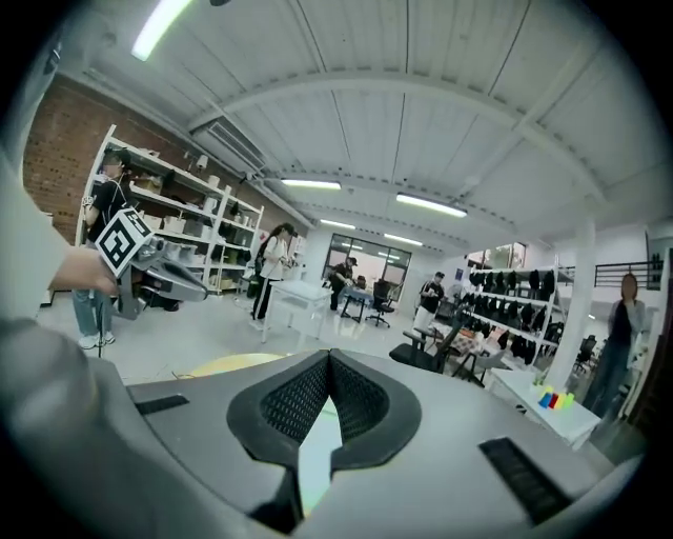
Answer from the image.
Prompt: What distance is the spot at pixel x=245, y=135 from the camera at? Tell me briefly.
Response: The spot at pixel x=245, y=135 appears at a camera distance of 1.89 metres.

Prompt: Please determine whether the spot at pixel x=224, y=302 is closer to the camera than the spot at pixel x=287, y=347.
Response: No.

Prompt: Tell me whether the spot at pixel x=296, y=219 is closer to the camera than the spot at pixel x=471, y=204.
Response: No.

